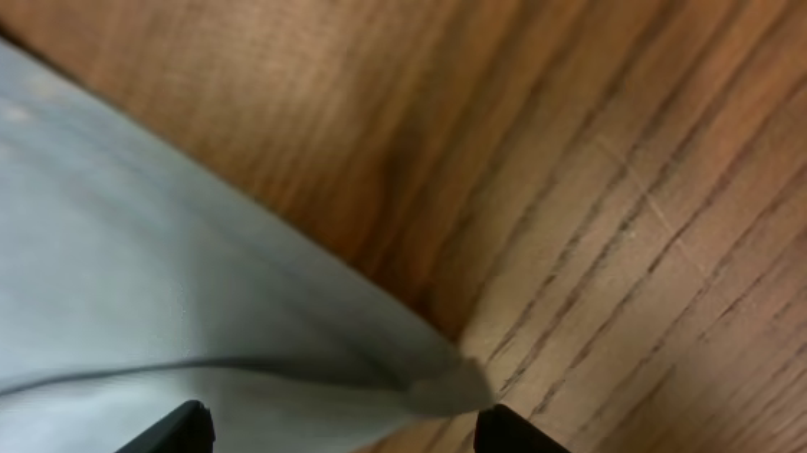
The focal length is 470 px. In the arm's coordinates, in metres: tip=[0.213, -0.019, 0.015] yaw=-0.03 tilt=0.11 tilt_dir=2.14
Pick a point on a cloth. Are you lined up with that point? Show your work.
Cloth: pixel (105, 294)
Going straight down, the gripper lands at: (347, 369)
Gap right in the image ≈ -0.060 m
Gap up in the image ≈ 0.018 m
Image right, in the arm's axes = (cos(yaw), sin(yaw)) = (cos(-0.03), sin(-0.03)) = (1.000, -0.030)
Image up, in the arm's axes = (-sin(yaw), cos(yaw)) = (0.030, 1.000)
Move = gap right · image right + gap up · image up = -0.060 · (1.000, -0.030) + 0.018 · (0.030, 1.000) = (-0.059, 0.020) m
Goal = tip + move = (0.213, -0.019) + (-0.059, 0.020) = (0.154, 0.001) m
Length of the move = √((-0.059)² + 0.020²) = 0.062 m
Lined up (within 0.02 m)? 0.062 ≥ 0.02, so no
